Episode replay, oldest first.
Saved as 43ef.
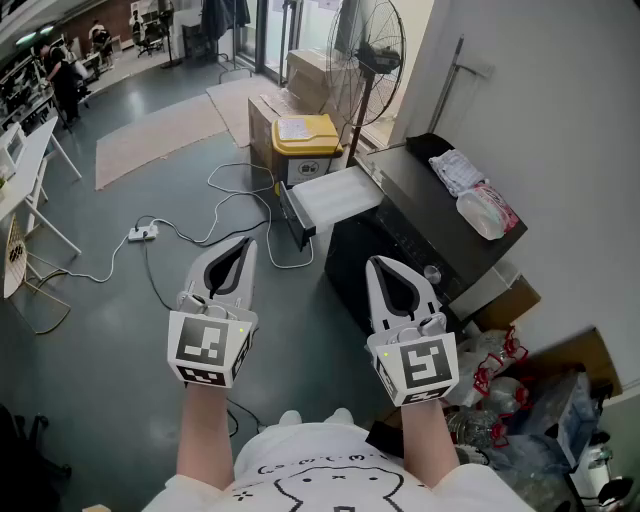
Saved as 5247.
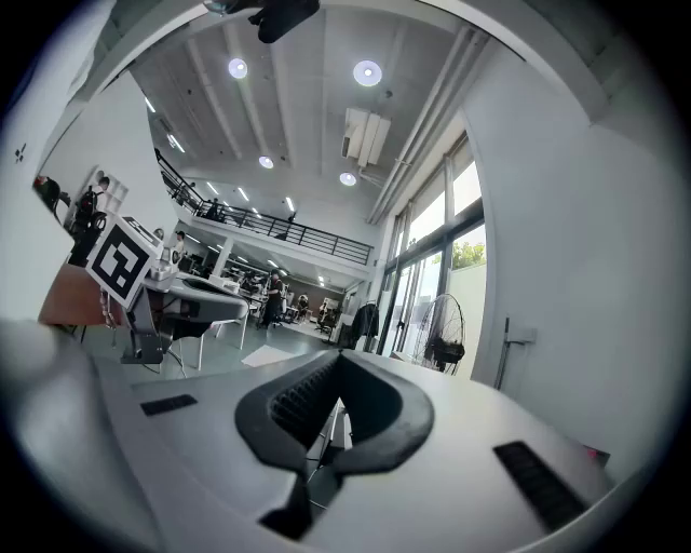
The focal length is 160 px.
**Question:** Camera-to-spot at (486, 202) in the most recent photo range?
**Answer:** I'd estimate 1.22m.

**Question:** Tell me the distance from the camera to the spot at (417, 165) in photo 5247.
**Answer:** 3.61m, roughly.

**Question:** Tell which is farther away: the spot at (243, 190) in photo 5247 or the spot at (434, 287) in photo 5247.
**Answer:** That's the spot at (243, 190) in photo 5247.

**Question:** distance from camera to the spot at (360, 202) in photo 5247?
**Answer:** 6.57m, roughly.

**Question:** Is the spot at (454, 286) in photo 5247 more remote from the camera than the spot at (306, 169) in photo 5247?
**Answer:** No

